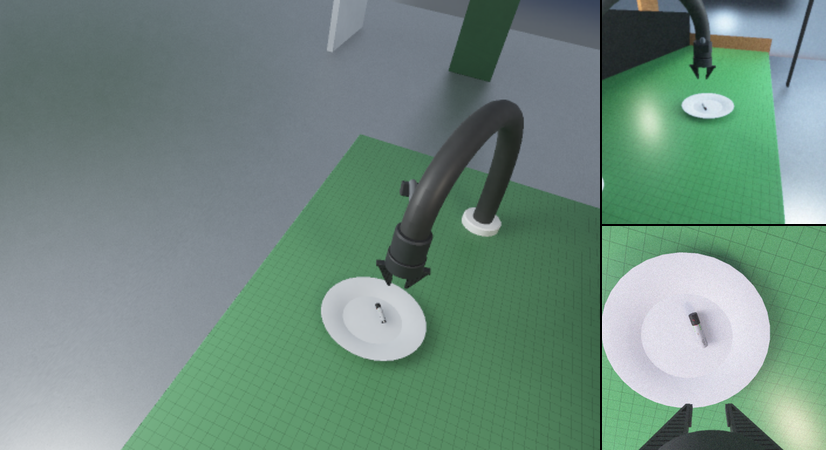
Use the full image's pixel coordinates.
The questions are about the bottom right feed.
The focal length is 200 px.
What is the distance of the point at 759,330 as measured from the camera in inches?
9.28

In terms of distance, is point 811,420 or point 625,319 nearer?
point 625,319

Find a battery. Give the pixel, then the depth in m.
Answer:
(698,330), 0.229 m

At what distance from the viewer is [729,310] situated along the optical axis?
0.23 m

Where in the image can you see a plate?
(667,336)

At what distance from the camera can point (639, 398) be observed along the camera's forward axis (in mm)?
281

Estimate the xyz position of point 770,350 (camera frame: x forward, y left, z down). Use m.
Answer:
(0.262, -0.075, 0.017)

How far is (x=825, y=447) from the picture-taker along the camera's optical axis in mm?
343

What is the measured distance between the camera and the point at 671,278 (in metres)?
0.21

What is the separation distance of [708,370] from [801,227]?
0.20 m

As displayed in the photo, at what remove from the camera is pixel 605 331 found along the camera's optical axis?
0.22 m

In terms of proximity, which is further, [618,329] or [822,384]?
[822,384]

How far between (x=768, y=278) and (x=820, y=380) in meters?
0.17

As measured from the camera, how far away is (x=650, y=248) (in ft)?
0.67

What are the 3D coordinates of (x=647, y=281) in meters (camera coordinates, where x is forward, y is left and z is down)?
(0.206, 0.071, -0.061)

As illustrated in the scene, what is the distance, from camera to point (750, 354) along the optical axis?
24.9 centimetres

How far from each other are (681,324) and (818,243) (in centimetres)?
17.6

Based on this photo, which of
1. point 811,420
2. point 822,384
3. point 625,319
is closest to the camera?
point 625,319

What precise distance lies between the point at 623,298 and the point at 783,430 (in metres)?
0.31
